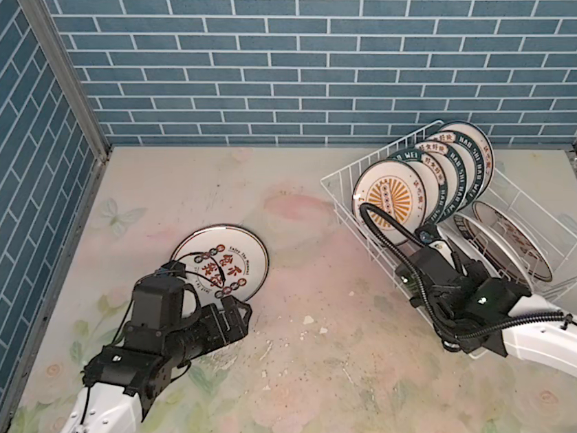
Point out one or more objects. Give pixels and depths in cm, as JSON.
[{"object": "red rim small plate", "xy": [486, 147], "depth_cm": 102.9}]
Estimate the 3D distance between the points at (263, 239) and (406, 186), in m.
0.31
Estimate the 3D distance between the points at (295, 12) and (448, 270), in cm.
60.7
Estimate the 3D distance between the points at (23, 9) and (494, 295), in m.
0.96
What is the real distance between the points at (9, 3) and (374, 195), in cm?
77.5
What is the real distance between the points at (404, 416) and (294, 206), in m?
0.49
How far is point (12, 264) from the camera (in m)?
0.92
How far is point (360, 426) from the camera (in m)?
0.83
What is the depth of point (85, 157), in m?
1.22
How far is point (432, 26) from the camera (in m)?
1.02
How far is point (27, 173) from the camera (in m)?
0.96
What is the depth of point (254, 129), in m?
1.24
